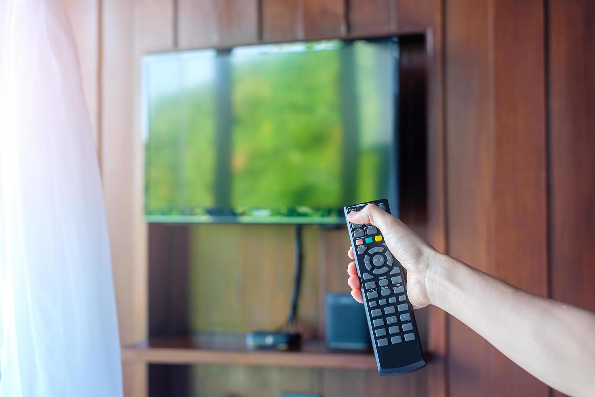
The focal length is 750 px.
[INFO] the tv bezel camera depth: 2.65 meters
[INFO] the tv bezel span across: 0.90 meters
